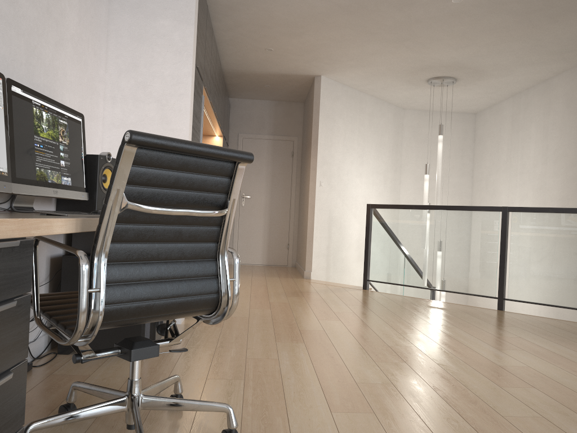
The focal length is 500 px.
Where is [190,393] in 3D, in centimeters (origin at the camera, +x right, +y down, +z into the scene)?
(-43, 77, 217)

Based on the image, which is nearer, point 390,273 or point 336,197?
point 390,273

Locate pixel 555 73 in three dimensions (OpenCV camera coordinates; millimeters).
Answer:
(3236, -1733, 6061)

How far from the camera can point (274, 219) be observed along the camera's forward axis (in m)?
8.16

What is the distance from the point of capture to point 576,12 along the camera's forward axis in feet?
14.3

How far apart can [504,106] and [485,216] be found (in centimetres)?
320

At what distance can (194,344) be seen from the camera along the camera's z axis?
3.00 metres

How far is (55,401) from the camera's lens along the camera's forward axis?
78.9 inches

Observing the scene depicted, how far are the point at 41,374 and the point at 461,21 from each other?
14.6 feet

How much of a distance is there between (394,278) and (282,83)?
128 inches

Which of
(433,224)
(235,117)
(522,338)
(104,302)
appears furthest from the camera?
(235,117)

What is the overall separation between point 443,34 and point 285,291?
10.1 ft

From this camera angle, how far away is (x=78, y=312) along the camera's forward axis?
1328 mm

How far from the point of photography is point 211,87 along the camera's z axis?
499cm

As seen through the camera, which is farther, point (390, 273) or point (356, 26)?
point (390, 273)

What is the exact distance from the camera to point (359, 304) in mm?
4742

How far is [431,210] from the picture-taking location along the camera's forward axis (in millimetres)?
5335

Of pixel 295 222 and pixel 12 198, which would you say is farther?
pixel 295 222

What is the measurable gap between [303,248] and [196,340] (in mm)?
4004

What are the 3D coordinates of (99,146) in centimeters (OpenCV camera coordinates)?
(-131, -49, 346)

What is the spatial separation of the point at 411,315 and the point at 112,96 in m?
2.96

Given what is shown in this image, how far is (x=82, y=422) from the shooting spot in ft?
5.99

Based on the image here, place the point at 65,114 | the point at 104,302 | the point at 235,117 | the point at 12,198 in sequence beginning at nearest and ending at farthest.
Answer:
the point at 104,302, the point at 12,198, the point at 65,114, the point at 235,117
